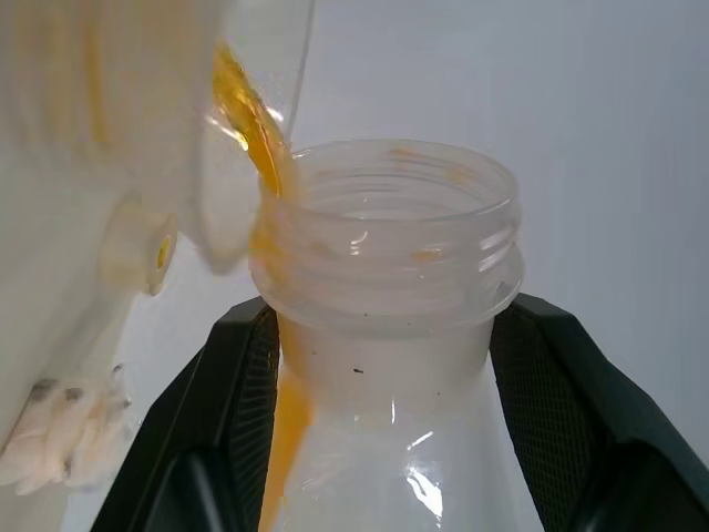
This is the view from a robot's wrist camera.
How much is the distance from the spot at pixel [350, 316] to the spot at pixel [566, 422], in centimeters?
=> ~3.8 centimeters
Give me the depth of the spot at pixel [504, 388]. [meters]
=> ~0.082 meters
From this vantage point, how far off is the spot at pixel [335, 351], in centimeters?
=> ~8.2 centimeters
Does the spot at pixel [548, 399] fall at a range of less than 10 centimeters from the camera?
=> Yes
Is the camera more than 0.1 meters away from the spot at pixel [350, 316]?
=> No
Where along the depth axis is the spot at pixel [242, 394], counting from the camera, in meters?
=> ~0.065 meters
